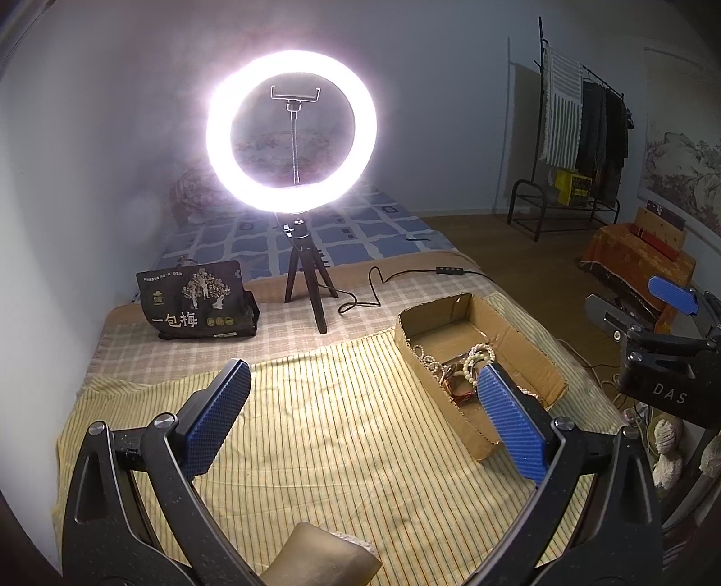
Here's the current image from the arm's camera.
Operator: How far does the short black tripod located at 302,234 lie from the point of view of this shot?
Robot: Approx. 46.6 cm.
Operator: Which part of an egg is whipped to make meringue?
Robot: The egg white
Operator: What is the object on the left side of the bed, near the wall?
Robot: It is a dark bag with Chinese writing and a picture of a tree on it.
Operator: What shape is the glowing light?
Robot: The glowing light is shaped like a ring.
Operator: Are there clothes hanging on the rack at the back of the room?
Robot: Yes, several clothes are hanging on the rack.
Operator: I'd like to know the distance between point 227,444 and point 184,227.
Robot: Approx. 106.7 cm.
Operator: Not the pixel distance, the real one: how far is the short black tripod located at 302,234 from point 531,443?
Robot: Approx. 45.1 cm.
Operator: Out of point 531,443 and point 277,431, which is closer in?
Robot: Point 531,443.
